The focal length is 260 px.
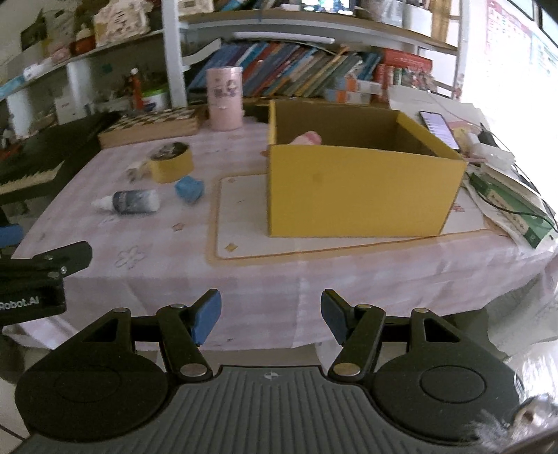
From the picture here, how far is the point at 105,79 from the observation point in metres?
0.799

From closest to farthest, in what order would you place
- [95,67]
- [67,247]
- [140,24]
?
1. [67,247]
2. [140,24]
3. [95,67]

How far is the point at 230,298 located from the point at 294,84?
28.87 inches

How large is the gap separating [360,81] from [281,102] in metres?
0.477

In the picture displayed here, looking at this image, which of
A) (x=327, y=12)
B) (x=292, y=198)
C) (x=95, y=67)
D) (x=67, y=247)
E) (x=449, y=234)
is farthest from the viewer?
(x=95, y=67)

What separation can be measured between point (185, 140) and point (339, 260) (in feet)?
1.570

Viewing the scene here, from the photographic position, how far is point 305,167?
0.831 ft

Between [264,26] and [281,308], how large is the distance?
881mm

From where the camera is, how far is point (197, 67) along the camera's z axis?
0.700 m

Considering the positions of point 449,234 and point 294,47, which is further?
point 294,47

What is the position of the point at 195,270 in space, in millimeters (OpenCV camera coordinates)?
(-81, 42, 280)

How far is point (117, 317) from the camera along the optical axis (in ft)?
0.251

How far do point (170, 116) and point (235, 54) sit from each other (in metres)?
0.301

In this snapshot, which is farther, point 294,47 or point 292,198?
point 294,47

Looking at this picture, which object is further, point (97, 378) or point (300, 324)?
point (300, 324)

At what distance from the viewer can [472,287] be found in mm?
342

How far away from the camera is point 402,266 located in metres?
0.287

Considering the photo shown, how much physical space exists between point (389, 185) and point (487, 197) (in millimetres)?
325

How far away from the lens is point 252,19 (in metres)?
0.619

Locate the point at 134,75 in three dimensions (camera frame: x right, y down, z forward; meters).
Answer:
(-0.413, -0.479, 0.617)

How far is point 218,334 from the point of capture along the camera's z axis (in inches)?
13.79

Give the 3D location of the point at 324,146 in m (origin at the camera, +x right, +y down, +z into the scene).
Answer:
(0.053, -0.082, 0.238)

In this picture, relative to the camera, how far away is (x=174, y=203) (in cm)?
37.7
